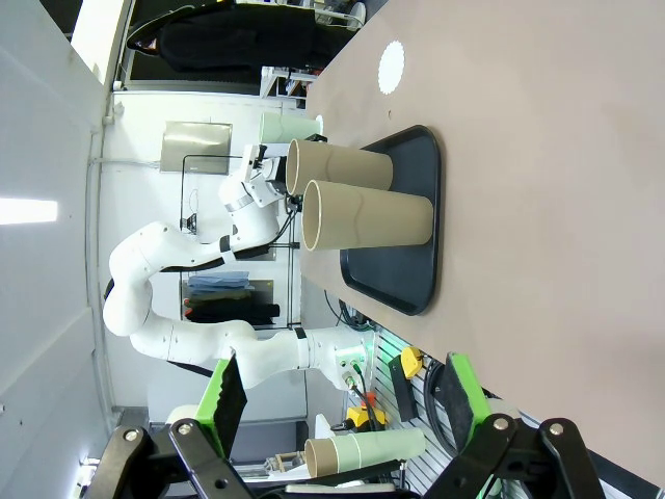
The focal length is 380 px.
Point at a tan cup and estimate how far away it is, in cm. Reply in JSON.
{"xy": [310, 160], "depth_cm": 55.3}
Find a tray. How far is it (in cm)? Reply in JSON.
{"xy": [398, 276], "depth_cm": 57.2}
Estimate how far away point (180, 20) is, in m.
2.033
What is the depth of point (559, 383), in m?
0.282
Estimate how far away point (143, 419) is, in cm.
394.4
